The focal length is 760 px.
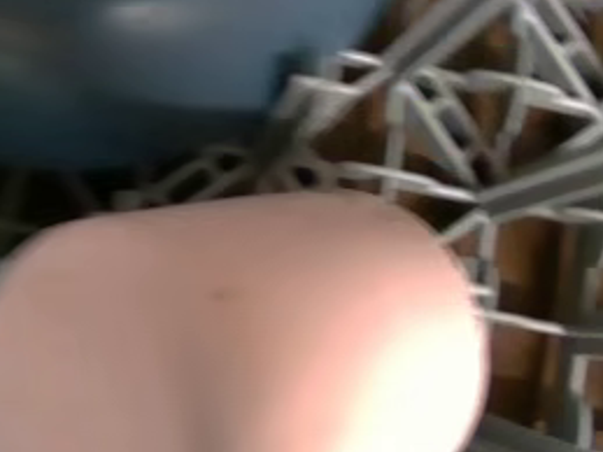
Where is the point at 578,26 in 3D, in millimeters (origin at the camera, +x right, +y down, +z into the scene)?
(94, -68, 274)

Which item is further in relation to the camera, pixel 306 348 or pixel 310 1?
pixel 310 1

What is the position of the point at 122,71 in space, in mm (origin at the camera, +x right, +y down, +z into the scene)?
(-39, -34, 164)

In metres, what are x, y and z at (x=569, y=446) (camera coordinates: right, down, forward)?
(0.062, 0.052, 0.182)

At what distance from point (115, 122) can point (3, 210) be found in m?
0.07

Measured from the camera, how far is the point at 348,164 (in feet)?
0.80

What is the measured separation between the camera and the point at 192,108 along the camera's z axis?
17.7cm

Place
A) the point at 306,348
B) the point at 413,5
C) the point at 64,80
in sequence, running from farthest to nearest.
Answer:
the point at 413,5, the point at 64,80, the point at 306,348

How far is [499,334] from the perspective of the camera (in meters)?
0.26

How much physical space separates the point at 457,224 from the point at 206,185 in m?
0.08

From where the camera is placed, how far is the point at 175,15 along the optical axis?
0.532 feet

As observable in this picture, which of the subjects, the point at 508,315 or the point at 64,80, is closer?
the point at 64,80

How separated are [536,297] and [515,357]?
23mm

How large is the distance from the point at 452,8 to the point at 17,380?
14.2 cm

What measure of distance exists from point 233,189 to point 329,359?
0.12 m

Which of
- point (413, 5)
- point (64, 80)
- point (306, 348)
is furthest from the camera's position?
point (413, 5)

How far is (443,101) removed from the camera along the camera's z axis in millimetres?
255

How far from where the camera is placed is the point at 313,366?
0.13m

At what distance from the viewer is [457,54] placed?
26.5 cm

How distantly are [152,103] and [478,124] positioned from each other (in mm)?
128

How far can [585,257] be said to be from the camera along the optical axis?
26.3cm

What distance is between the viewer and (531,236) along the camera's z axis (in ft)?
0.89
